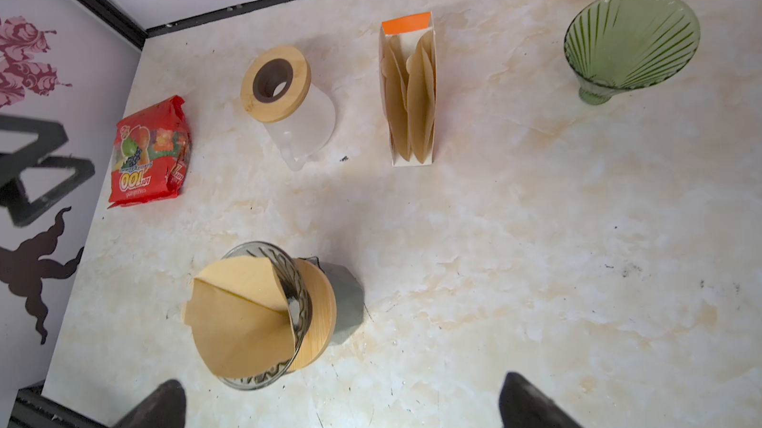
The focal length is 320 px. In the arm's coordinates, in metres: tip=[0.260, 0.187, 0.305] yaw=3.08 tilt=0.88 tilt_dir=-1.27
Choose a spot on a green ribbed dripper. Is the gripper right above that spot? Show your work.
Green ribbed dripper: pixel (631, 40)
Going straight down, the gripper lands at: (443, 346)
Error right in the image ~ 0.207 m
Error up in the image ~ 0.258 m
Image right, in the arm's axes = (cos(yaw), sin(yaw)) = (cos(3.08), sin(3.08)) = (-0.998, 0.062)
Image up, in the arm's axes = (-sin(yaw), cos(yaw)) = (-0.062, -0.998)
Move = error right * image right + error up * image up = 0.207 * (-0.998, 0.062) + 0.258 * (-0.062, -0.998) = (-0.223, -0.245) m
Goal = tip + move = (0.260, 0.187) + (-0.223, -0.245) = (0.037, -0.058) m
Distance to move = sqrt((-0.223)**2 + (-0.245)**2) = 0.331 m
Lined up (within 0.02 m)? 0.331 >= 0.02, so no
